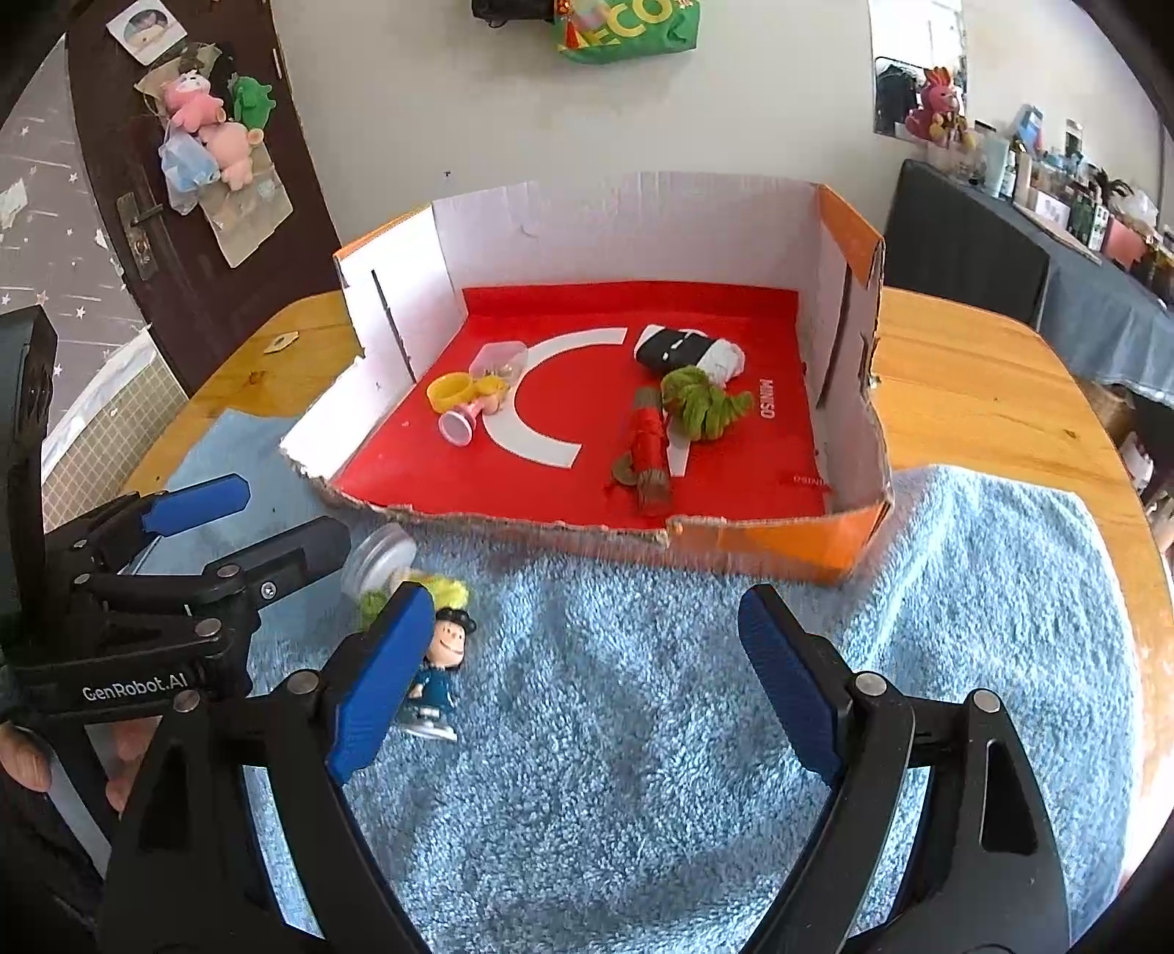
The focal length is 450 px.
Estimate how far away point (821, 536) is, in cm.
12.9
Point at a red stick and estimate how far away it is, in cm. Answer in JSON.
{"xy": [648, 450], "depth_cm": 19.7}
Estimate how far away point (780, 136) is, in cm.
84.4
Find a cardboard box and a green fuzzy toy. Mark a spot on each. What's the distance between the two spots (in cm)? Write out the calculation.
Cardboard box: at (851, 309), depth ≈ 17.6 cm
Green fuzzy toy: at (704, 402), depth ≈ 20.2 cm
Difference in the image plane ≈ 8.3 cm
Depth difference = 20.2 - 17.6 = 2.6 cm
Distance = √(difference in the image plane² + depth difference²) = √(8.3² + 2.6²) = 8.7 cm
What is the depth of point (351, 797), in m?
0.12
